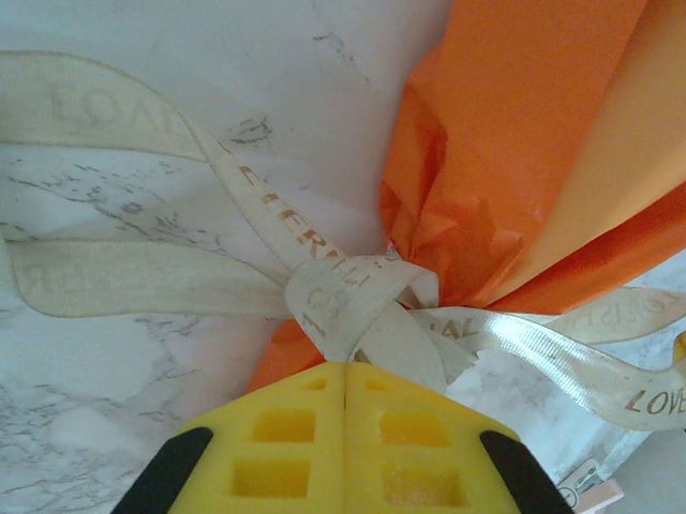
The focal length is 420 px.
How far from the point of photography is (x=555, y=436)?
39.3cm

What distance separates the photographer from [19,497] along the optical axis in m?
0.167

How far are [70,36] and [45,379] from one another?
0.114m

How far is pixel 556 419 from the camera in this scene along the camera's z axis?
371 mm

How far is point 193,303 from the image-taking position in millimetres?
156

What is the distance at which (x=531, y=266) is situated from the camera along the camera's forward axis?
0.134 m

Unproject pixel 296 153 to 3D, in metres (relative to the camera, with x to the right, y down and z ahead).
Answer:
(-0.016, -0.035, 0.145)

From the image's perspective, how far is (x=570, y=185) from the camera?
0.122m

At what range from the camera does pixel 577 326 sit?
0.187 m

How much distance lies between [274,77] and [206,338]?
0.334 feet

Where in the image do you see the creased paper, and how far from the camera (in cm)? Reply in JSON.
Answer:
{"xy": [515, 139], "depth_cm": 11.6}

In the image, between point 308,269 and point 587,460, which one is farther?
point 587,460

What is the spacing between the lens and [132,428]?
0.570 feet

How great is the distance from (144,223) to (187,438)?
92 millimetres

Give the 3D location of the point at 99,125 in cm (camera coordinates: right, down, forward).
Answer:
(-6.8, -3.6, 11.6)
